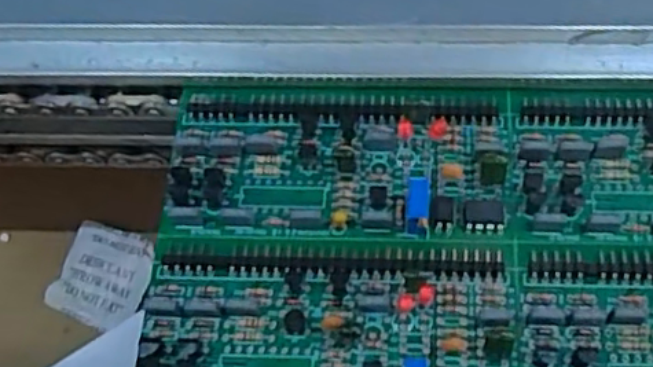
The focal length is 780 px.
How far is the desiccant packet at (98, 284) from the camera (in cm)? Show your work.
Endpoints: (131, 232), (85, 326)
Actual span ≈ 3.8 cm
Span in pixels = √((131 − 85)² + (326 − 232)²) = 105 px
Distance = focal length × actual span / span in pixels = 780 × 3.8 / 105 = 28.2 cm
